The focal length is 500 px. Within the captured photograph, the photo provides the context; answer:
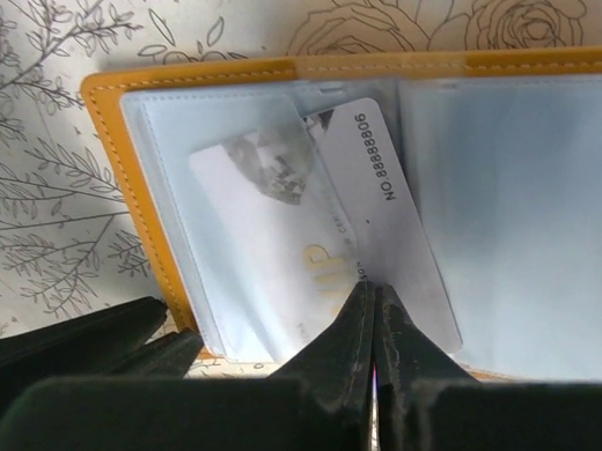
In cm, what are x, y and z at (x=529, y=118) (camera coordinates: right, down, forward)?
(5.1, -2.4, 10.7)

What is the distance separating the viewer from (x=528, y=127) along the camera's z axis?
10.8cm

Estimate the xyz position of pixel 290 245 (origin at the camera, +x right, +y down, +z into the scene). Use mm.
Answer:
(-3, 6, 144)

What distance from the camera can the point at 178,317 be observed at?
0.18m

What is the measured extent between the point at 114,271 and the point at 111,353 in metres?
0.03

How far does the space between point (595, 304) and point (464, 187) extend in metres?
0.05

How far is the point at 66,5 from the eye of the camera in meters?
0.14

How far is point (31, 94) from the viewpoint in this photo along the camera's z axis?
16.0 cm

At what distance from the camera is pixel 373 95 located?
11.7 centimetres

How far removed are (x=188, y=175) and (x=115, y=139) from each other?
24 millimetres

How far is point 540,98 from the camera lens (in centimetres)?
10.4

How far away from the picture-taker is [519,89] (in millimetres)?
105

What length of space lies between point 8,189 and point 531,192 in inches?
6.61

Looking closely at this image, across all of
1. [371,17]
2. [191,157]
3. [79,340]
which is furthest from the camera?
[79,340]

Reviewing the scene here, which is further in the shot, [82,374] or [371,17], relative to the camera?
[82,374]

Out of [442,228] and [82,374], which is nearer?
[442,228]

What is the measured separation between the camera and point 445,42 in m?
0.11

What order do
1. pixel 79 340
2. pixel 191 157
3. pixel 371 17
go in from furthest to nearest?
pixel 79 340
pixel 191 157
pixel 371 17

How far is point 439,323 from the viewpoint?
0.468 ft

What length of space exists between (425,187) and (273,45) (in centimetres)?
5.2

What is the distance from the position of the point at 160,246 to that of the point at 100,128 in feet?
0.13

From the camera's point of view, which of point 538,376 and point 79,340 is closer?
point 538,376

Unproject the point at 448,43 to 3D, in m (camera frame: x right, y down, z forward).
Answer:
(0.034, -0.043, 0.114)
